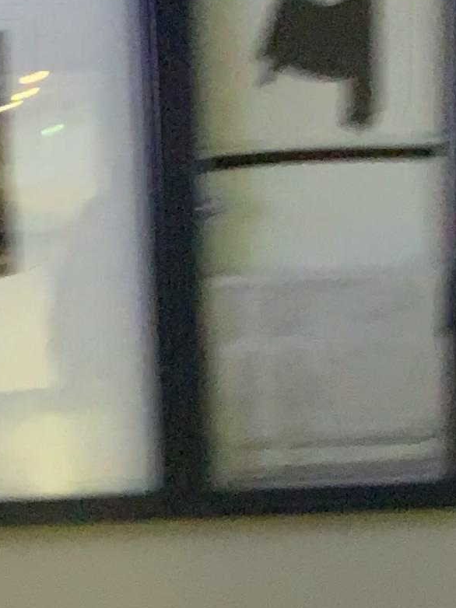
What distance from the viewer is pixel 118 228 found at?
221 centimetres

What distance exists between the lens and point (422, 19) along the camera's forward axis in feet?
7.12

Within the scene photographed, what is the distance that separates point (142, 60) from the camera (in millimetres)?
2169

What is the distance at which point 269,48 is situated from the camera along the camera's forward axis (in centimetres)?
217

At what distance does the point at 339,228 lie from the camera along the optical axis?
2205 mm

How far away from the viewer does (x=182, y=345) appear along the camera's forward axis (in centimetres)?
218

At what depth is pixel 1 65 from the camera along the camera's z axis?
217 cm

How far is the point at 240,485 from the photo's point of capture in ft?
7.38
